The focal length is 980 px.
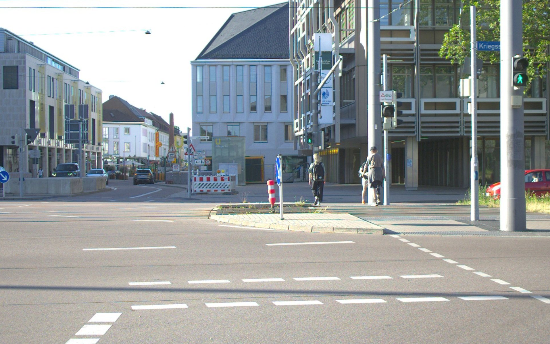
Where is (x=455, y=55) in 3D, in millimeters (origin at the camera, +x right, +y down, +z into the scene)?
(10058, -6480, 55014)

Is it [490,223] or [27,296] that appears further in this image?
[490,223]

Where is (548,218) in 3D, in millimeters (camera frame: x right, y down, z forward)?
(5935, 993, 21395)

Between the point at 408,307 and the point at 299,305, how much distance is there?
1108 mm

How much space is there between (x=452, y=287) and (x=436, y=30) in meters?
45.8

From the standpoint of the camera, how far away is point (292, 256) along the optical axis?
48.0 ft

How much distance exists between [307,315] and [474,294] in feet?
8.41

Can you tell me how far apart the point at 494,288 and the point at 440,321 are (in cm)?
246

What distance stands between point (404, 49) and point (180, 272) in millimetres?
43910

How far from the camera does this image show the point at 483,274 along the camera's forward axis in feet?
41.5

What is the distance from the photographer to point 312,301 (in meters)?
10.4

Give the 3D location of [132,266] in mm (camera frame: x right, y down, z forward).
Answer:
(-1930, 1276, 13368)

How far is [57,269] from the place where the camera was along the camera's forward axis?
42.3 feet

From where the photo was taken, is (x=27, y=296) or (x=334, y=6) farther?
(x=334, y=6)

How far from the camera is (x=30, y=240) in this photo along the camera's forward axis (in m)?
16.9

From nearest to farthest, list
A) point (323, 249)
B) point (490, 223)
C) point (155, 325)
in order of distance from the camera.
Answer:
point (155, 325) → point (323, 249) → point (490, 223)

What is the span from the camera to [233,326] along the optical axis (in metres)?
8.87

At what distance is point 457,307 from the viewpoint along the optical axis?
33.2 feet

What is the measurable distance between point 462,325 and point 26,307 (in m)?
4.32

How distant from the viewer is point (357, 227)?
18222 mm

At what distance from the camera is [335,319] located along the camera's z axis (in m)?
9.26

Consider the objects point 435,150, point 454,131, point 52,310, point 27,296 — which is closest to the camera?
point 52,310

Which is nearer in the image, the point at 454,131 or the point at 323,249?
the point at 323,249
